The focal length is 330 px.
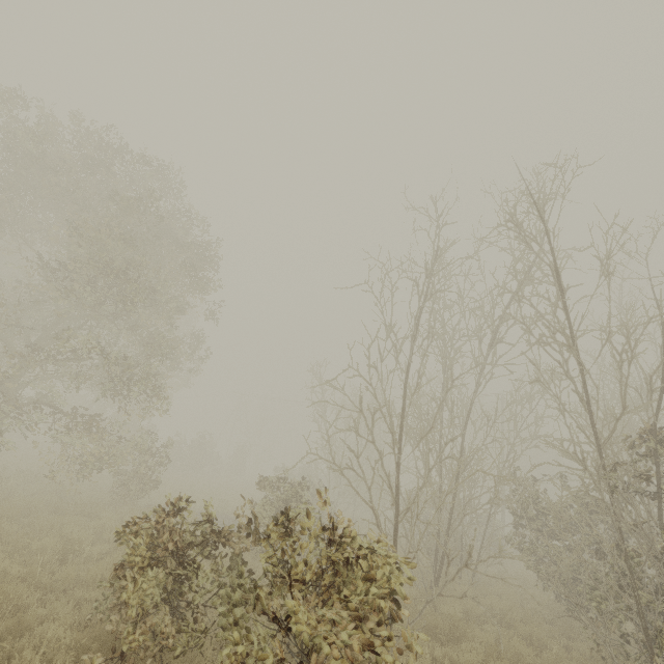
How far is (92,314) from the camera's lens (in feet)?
38.6

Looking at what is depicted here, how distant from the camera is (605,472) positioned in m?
6.50

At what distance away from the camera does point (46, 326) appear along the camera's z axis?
46.0ft

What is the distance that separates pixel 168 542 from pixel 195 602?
2.90 ft

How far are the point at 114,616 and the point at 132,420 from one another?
84.2 ft

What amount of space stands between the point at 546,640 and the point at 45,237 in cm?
2208

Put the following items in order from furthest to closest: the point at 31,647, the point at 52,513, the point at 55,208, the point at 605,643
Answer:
the point at 55,208, the point at 52,513, the point at 605,643, the point at 31,647

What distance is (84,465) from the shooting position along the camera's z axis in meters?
12.0

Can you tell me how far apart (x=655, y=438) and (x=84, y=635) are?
10532mm

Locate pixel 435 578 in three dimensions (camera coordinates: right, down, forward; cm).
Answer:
(333, 796, 1072)

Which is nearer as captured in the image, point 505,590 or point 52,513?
point 52,513

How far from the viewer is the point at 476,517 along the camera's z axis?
41.4ft

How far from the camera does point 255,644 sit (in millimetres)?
3447

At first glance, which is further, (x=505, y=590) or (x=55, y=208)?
(x=55, y=208)

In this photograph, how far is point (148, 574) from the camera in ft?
14.0

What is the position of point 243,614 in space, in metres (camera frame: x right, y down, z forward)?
(-1.01, 3.21, 3.76)

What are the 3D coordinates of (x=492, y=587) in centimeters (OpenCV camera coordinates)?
(582, 929, 1206)

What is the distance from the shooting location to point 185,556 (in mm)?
4852

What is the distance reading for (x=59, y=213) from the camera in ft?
47.8

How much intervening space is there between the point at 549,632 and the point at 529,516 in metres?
3.31

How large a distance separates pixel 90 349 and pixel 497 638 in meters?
14.1

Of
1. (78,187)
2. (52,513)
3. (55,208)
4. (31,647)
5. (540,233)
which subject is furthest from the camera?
(55,208)

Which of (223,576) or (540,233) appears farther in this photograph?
(540,233)
